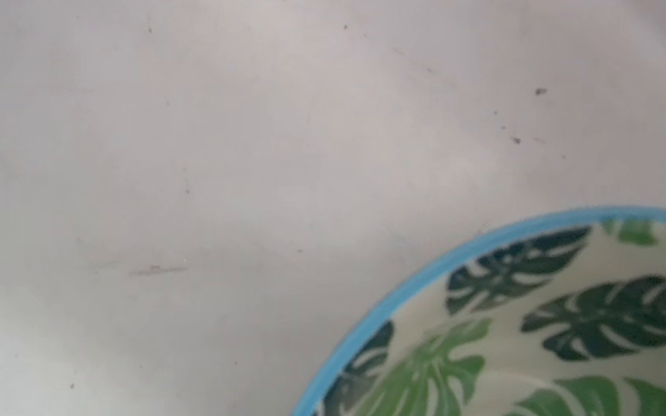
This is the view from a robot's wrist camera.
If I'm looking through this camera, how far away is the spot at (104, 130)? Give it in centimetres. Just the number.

12.7

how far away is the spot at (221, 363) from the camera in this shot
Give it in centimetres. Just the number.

12.5

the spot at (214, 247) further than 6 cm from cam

yes

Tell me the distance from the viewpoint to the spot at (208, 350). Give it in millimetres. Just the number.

124

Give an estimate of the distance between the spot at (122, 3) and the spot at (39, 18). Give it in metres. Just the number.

0.020

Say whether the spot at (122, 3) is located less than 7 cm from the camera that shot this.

no

